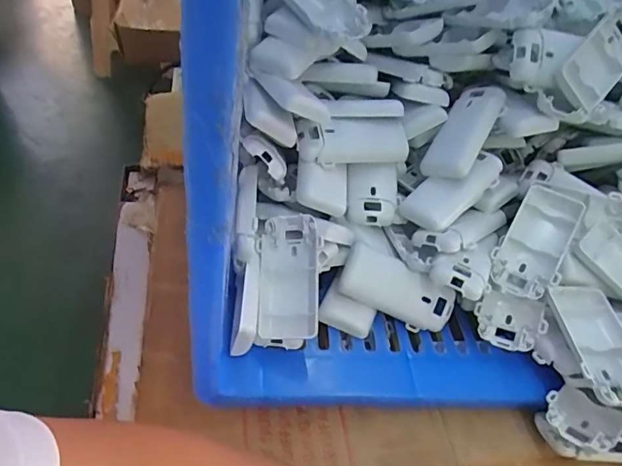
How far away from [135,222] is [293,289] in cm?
22.6

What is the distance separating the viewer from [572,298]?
0.392 meters

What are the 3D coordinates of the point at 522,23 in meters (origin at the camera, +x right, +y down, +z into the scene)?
(0.165, -0.163, 0.389)

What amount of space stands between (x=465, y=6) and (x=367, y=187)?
182mm

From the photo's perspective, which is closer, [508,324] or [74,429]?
[74,429]

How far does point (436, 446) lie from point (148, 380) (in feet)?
0.743

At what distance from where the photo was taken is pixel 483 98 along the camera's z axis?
16.47 inches

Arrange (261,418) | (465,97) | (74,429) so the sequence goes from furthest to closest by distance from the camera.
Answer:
1. (465,97)
2. (261,418)
3. (74,429)

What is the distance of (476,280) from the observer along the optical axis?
375mm

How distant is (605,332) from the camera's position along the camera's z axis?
0.376 metres

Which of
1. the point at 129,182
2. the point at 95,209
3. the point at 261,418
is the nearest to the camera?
the point at 261,418

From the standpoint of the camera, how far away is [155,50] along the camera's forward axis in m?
0.816

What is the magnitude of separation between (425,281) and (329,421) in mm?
133

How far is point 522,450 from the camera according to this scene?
37.6 cm

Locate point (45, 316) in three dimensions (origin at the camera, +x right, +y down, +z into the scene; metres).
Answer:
(-0.924, 0.292, 1.692)

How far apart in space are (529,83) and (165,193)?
1.189 feet

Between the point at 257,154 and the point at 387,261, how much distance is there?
0.448 ft

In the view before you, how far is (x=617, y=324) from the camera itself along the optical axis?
0.375 meters

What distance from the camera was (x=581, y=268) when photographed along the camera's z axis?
400 mm

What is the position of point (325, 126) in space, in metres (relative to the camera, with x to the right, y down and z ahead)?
(0.011, -0.086, 0.397)

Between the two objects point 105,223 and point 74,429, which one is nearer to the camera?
point 74,429

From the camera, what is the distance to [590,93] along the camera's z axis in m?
0.402

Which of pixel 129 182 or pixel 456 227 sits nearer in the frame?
pixel 456 227
